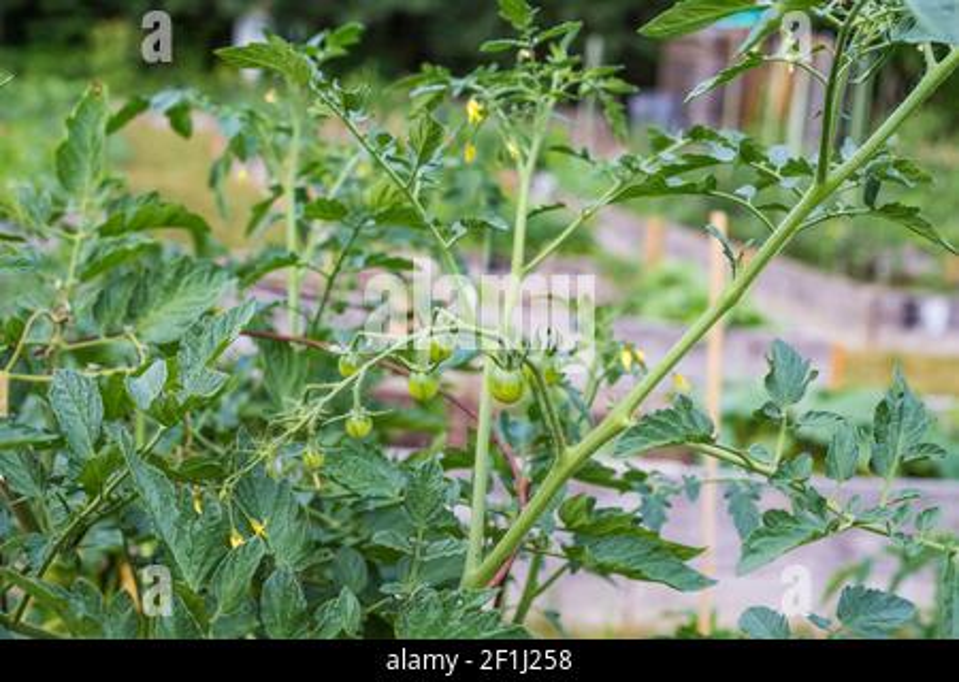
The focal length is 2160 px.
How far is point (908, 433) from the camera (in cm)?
133.6
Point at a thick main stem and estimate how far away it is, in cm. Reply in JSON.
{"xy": [706, 322], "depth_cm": 129.6}
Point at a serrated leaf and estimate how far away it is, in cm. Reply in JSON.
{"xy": [175, 518], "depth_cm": 122.6}
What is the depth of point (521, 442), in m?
1.70
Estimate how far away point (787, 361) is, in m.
1.36
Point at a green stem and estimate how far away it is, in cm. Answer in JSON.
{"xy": [489, 367], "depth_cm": 137.0}
